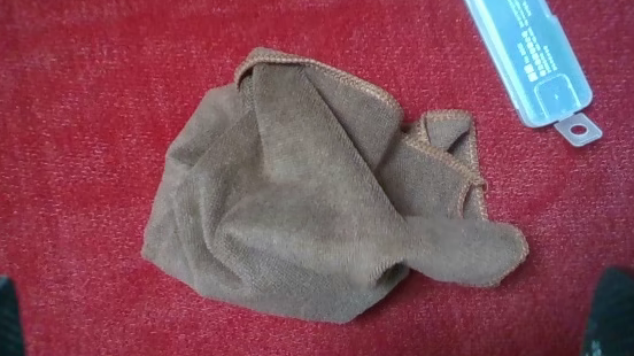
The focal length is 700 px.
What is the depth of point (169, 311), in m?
0.37
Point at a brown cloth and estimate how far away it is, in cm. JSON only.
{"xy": [310, 203], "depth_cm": 29.4}
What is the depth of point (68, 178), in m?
0.38
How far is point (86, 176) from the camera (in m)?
0.38
